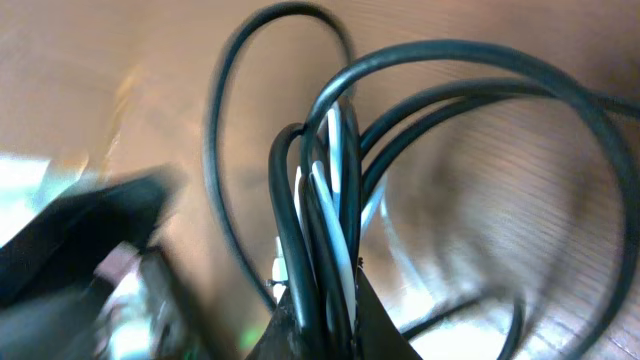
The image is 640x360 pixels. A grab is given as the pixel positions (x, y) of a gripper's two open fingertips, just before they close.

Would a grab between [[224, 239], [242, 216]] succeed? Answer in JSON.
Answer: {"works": true}

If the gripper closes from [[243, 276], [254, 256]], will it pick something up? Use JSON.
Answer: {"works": true}

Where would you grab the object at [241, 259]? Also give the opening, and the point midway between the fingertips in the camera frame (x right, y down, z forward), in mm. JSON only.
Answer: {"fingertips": [[237, 274], [260, 251]], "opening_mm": 44, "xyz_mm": [-68, 84, 322]}

